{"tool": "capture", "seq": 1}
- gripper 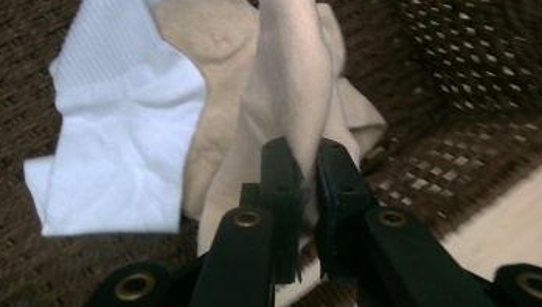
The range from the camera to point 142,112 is 21 centimeters.
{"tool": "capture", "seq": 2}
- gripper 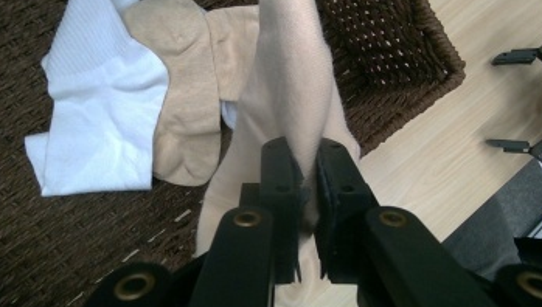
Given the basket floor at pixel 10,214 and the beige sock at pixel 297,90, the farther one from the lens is the basket floor.
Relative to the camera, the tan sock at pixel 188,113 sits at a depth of 27 centimeters.
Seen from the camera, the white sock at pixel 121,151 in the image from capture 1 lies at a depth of 21 centimeters.
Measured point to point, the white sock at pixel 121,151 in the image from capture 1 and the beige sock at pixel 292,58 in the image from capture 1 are 15 centimeters apart.
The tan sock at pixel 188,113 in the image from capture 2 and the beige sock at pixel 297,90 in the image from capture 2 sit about 19 centimeters from each other.
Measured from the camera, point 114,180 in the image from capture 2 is 26 centimeters away.
